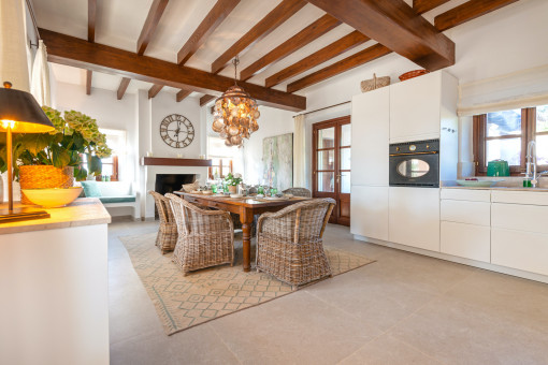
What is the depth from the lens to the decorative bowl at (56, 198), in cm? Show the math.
Opposite edges: (22, 192), (82, 189)
True span across the view ≈ 27.7 cm
Span in pixels = sqrt((82 - 22)^2 + (192 - 189)^2) = 60 px
Focal length ≈ 260 px
Depth = focal length * true span / span in pixels = 260 * 27.7 / 60 = 120.0 cm
